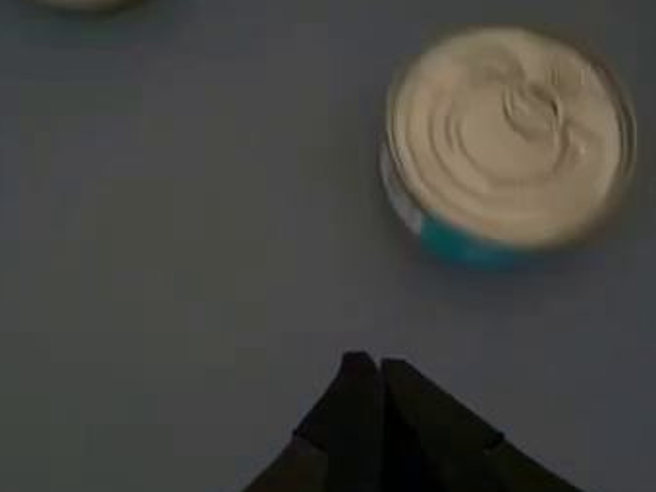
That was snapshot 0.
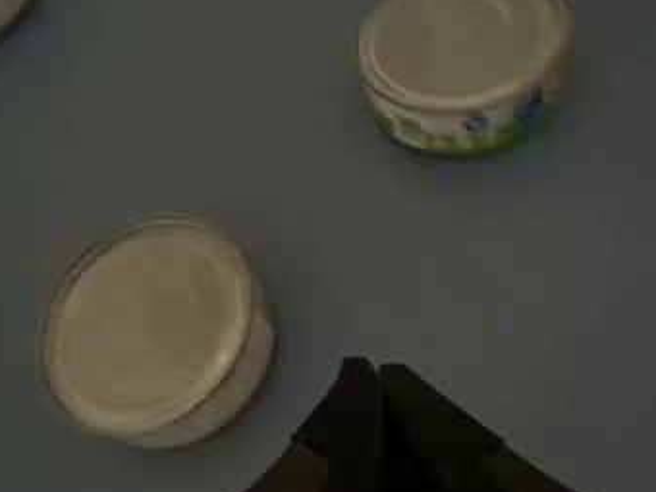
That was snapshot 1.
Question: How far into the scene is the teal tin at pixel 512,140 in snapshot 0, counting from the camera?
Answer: Maybe 0.216 m.

